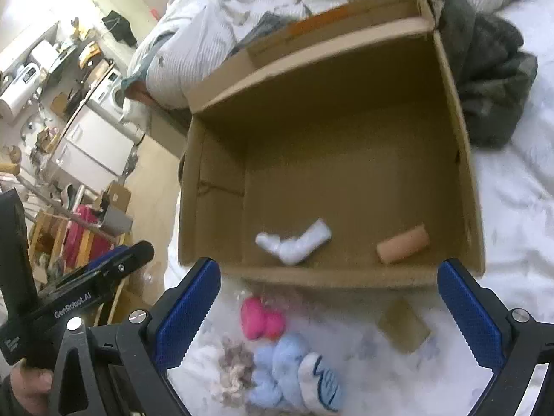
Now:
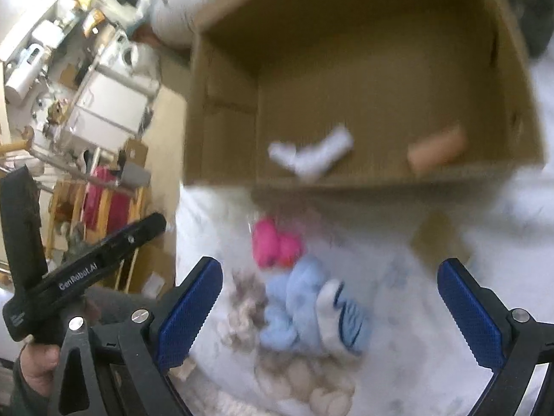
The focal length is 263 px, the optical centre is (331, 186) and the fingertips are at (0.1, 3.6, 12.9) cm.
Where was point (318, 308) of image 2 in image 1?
[300, 375]
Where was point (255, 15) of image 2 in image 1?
[245, 106]
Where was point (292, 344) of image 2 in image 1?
[277, 402]
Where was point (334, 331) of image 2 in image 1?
[314, 394]
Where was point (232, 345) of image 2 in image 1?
[222, 401]
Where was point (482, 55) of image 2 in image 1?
[447, 158]
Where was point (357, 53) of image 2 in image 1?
[337, 146]
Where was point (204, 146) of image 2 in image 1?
[198, 229]
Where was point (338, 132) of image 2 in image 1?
[318, 224]
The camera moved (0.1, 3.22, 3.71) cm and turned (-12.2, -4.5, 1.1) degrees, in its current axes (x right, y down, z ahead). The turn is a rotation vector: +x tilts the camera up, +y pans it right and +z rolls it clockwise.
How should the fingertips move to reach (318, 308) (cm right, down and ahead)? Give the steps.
In image 1: (300, 375)
Lens distortion: too large to triangulate
Estimated depth ≈ 17.2 cm
Right of the camera ≈ -0.9 cm
Down from the camera ≈ 8.7 cm
Offset = (right, down, depth) − fingertips = (-0.9, 8.7, 17.2) − (0.1, 3.6, 12.9) = (-1.0, 5.1, 4.3) cm
Between the fingers? no
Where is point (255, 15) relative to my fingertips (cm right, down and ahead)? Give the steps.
In image 1: (245, 106)
Lens distortion: too large to triangulate
Estimated depth ≈ 22.3 cm
Right of the camera ≈ -8.0 cm
Down from the camera ≈ -17.8 cm
Offset = (right, down, depth) − fingertips = (-8.0, -17.8, 22.3) − (0.1, 3.6, 12.9) = (-8.1, -21.4, 9.4) cm
Between the fingers? no
